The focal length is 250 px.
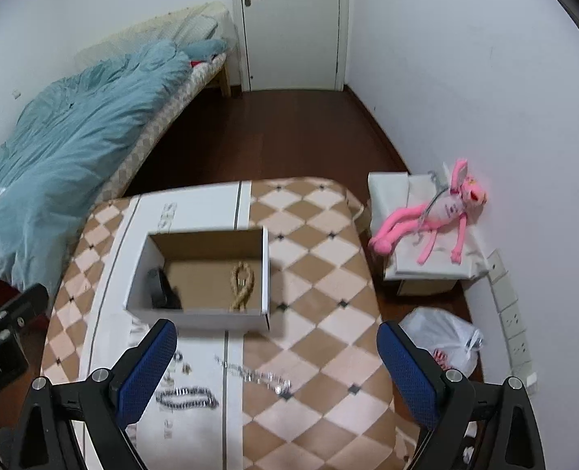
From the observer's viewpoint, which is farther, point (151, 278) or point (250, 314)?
point (151, 278)

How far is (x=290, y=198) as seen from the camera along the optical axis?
0.461m

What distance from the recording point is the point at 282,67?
6.088 feet

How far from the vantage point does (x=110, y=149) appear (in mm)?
502

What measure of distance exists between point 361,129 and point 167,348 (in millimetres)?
1750

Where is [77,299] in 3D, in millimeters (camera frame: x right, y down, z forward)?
(-375, 109, 316)

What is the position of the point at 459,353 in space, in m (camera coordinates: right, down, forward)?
(0.451, 0.299, 0.489)

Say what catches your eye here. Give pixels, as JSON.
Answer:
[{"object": "gold chain", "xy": [240, 286]}]

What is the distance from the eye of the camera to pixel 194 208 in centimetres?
44.7

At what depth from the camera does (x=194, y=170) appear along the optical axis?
4.122ft

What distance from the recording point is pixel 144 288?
0.297 metres

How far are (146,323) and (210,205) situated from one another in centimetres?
24.4

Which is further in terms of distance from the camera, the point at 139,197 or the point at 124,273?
the point at 139,197

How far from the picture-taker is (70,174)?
381 millimetres

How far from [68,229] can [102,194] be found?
0.165 m

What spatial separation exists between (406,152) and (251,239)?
3.632 ft

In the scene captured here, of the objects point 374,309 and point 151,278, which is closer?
point 151,278

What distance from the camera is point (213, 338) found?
0.298 metres
